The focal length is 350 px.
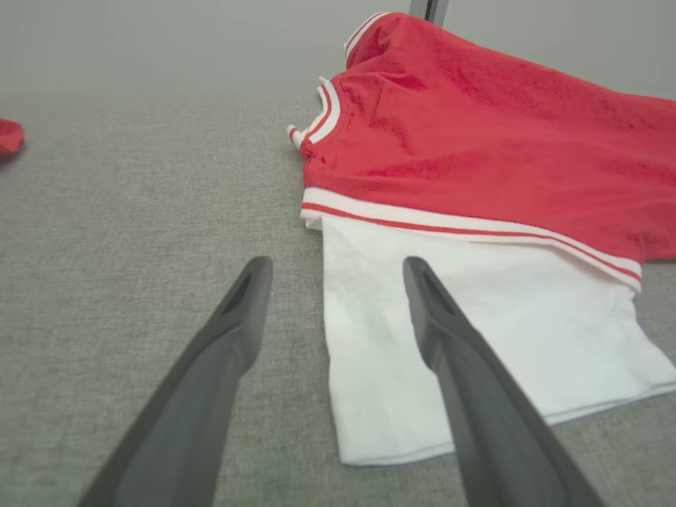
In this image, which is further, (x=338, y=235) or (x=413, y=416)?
(x=338, y=235)

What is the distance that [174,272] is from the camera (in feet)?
0.51

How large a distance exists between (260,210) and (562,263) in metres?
0.15

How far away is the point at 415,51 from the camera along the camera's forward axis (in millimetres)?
295

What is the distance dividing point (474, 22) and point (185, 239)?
65.6 cm

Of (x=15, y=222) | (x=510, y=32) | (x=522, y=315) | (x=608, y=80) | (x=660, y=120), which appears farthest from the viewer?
(x=608, y=80)

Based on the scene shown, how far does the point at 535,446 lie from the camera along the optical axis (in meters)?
0.06

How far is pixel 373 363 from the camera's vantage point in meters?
0.13

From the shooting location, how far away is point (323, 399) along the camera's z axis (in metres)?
0.12

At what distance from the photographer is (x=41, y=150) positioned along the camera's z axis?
22.7 cm

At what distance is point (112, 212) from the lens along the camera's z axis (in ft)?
0.60

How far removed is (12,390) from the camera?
0.396ft

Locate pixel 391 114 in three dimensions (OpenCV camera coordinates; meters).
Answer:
(0.041, -0.106, 0.257)

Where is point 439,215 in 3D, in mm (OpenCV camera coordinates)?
(54, -20, 182)

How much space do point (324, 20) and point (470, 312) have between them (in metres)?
0.59

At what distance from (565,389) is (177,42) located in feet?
2.26

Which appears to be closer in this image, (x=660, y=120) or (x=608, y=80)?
(x=660, y=120)

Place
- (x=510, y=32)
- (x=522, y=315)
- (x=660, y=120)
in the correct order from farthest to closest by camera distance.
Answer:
(x=510, y=32) > (x=660, y=120) > (x=522, y=315)

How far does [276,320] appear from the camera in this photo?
143mm

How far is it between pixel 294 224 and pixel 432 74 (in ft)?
0.69

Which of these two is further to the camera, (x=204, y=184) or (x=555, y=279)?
(x=204, y=184)

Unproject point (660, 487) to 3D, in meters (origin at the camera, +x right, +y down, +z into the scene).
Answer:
(0.110, 0.081, 0.110)

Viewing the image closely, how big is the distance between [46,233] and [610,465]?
259 millimetres
